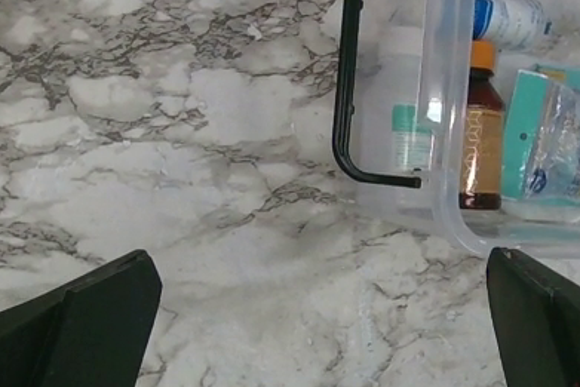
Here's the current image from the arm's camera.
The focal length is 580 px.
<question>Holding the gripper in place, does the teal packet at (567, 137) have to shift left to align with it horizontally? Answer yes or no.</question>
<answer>yes</answer>
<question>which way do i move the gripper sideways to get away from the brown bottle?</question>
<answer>left</answer>
